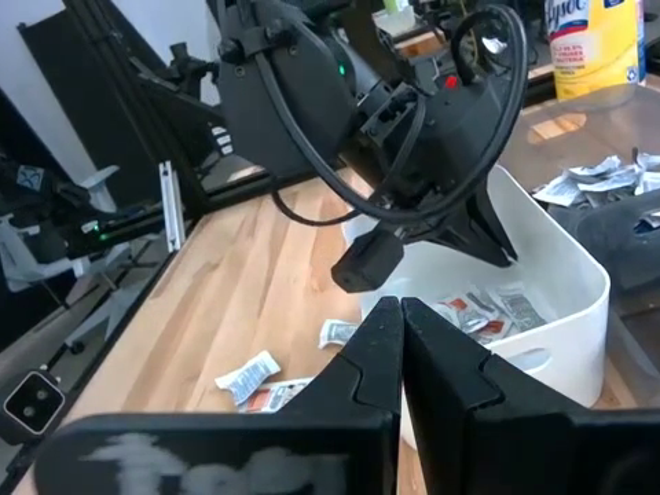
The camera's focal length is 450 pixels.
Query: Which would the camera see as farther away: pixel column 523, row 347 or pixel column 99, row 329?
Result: Looks like pixel column 99, row 329.
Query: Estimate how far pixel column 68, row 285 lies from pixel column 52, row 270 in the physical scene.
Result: Somewhere around 3.8 feet.
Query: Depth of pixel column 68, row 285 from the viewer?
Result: 9.9 feet or so.
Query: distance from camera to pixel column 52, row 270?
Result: It's 6.6 feet away.
